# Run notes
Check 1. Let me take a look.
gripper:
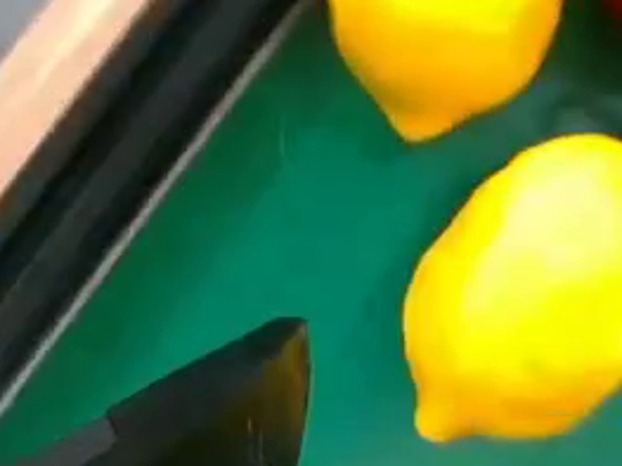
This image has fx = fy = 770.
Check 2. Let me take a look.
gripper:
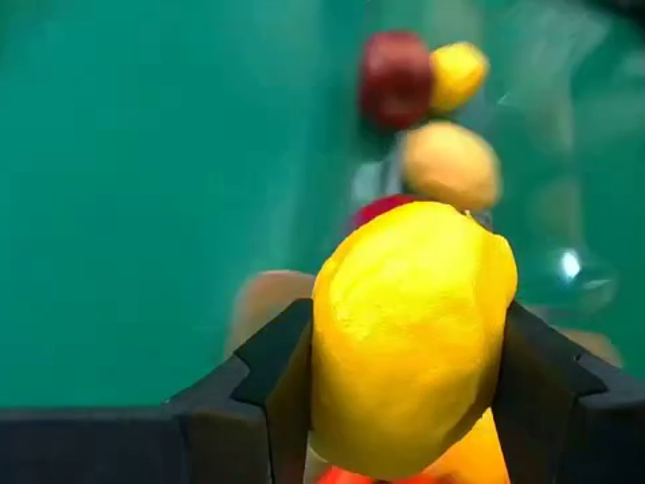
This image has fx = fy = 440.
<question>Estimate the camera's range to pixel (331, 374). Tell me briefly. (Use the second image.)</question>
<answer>Approximately 0.084 meters.</answer>
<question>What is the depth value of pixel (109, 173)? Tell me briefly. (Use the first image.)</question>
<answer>The camera is 0.177 meters from pixel (109, 173).</answer>
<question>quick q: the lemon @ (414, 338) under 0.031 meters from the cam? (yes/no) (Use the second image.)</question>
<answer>no</answer>
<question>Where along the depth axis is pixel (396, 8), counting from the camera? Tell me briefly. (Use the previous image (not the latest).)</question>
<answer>Pixel (396, 8) sits about 0.134 meters away.</answer>
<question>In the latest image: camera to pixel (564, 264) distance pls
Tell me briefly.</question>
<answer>Roughly 0.381 meters.</answer>
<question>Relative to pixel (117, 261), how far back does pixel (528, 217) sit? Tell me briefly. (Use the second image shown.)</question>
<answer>The gap is 0.101 meters.</answer>
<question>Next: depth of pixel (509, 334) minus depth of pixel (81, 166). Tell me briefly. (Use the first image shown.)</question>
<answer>Roughly -0.044 meters.</answer>
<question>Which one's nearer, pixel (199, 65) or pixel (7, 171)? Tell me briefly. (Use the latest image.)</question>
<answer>I'd say pixel (7, 171).</answer>
